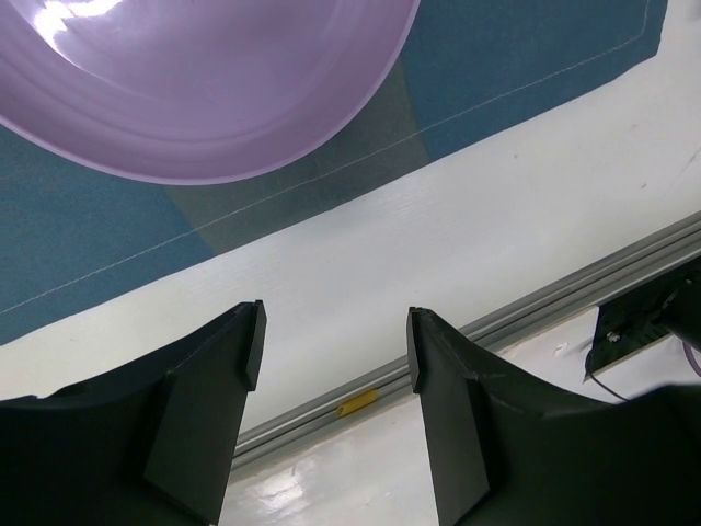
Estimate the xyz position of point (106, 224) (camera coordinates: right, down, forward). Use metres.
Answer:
(-0.123, -0.022, 0.215)

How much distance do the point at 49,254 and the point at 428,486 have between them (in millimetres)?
450

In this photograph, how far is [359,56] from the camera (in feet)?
0.660

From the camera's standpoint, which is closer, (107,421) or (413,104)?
(107,421)

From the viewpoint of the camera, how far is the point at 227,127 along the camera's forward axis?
0.208 m

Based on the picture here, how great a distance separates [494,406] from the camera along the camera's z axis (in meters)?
0.067

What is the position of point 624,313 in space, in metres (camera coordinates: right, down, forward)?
(0.273, 0.047, 0.425)

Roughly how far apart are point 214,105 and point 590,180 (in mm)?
272

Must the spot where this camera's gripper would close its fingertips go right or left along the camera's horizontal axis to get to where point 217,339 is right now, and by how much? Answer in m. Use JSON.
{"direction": "left", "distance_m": 0.028}

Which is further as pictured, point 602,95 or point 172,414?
point 602,95

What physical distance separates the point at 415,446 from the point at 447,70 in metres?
0.348

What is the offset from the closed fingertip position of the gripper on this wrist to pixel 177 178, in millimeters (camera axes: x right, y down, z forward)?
(-71, -56, 42)

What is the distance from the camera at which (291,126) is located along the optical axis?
20.7cm

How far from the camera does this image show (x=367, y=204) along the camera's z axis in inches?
10.43

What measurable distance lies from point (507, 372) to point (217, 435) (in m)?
0.073

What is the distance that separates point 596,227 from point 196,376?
355 millimetres

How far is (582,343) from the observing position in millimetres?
429

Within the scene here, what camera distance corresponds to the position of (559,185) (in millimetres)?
313

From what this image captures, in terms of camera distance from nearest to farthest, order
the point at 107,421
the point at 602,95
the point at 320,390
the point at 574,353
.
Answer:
the point at 107,421, the point at 602,95, the point at 320,390, the point at 574,353

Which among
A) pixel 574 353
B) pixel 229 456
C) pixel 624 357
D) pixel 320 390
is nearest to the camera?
pixel 229 456

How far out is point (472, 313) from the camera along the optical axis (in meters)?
0.358

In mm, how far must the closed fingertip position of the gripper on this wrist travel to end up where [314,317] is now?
152

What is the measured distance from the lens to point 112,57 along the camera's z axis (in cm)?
18.0

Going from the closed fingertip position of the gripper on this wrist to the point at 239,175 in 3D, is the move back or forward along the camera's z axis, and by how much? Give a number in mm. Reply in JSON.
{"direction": "forward", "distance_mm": 49}

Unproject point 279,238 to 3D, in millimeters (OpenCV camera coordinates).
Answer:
(-42, -17, 257)

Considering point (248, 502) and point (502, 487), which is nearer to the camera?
point (502, 487)

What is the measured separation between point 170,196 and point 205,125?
42 mm
